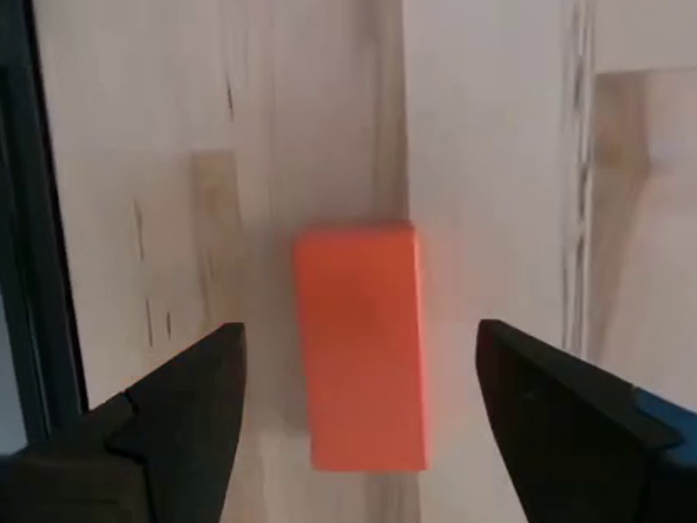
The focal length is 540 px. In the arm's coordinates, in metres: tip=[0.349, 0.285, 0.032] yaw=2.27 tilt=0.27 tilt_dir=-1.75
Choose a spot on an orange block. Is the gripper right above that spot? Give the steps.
Orange block: pixel (356, 346)
Where the gripper would land: (375, 317)
Offset right in the image ≈ -0.004 m
Offset up in the image ≈ -0.008 m
Image right, in the arm's axes = (cos(yaw), sin(yaw)) = (cos(2.27), sin(2.27)) = (-0.644, 0.765)
Image up, in the arm's axes = (-sin(yaw), cos(yaw)) = (-0.765, -0.644)
Move = offset right · image right + offset up · image up = -0.004 · (-0.644, 0.765) + (-0.008) · (-0.765, -0.644) = (0.009, 0.002) m
Target = tip + move = (0.349, 0.285) + (0.009, 0.002) = (0.358, 0.287) m
Length of the move = √(0.009² + 0.002²) = 0.009 m
Lined up (within 0.02 m)? 0.009 < 0.02, so yes
